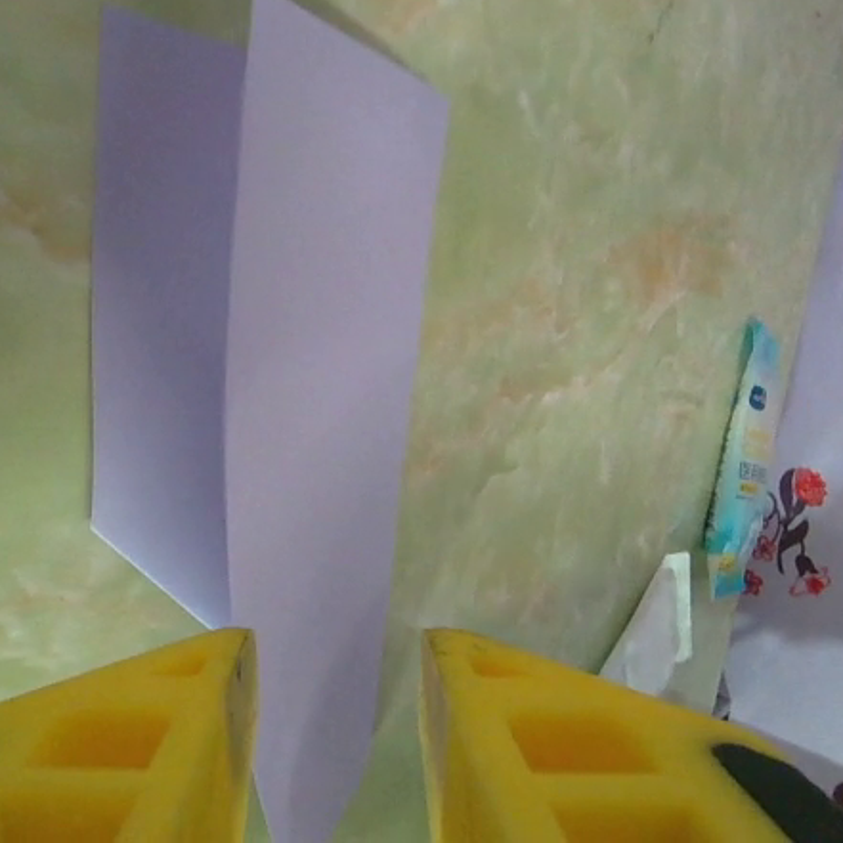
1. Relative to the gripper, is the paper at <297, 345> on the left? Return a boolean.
true
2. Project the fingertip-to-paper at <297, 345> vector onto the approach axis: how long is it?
The forward distance from the fingertips along the gripper's axis to the paper at <297, 345> is 3.6 inches.
